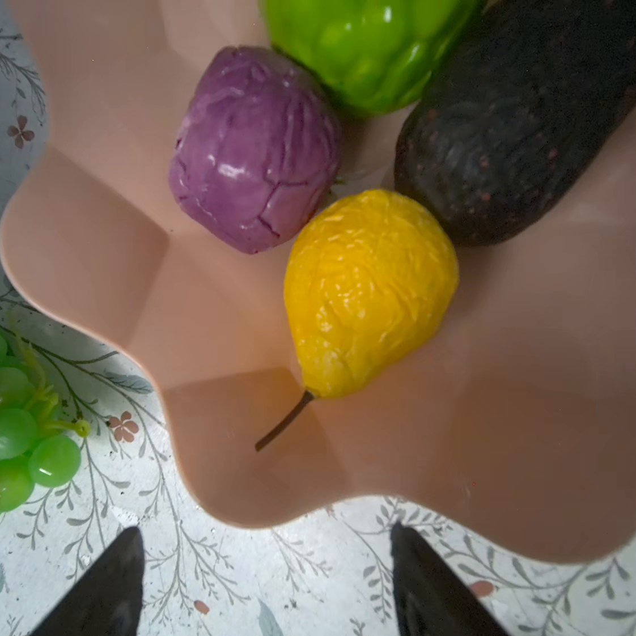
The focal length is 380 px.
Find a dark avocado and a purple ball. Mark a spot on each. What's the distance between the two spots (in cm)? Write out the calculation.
Dark avocado: at (529, 128), depth ≈ 9.9 cm
Purple ball: at (254, 148), depth ≈ 10.5 cm
Difference in the image plane ≈ 7.2 cm
Depth difference = 10.5 - 9.9 = 0.6 cm
Total distance = sqrt(difference in the image plane^2 + depth difference^2) = sqrt(7.2^2 + 0.6^2) = 7.2 cm
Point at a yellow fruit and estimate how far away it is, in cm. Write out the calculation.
Location: (371, 296)
Edges: (292, 336), (441, 228)
Size in pixels = sqrt((441 - 292)^2 + (336 - 228)^2) = 184 px
Physical size ≈ 5.2 cm
Depth = focal length * physical size / size in pixels = 380 * 5.2 / 184 = 10.7 cm
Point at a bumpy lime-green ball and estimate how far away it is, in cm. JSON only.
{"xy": [365, 52], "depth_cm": 10.5}
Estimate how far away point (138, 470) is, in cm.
19.2
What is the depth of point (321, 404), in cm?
13.8
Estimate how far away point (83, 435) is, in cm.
18.9
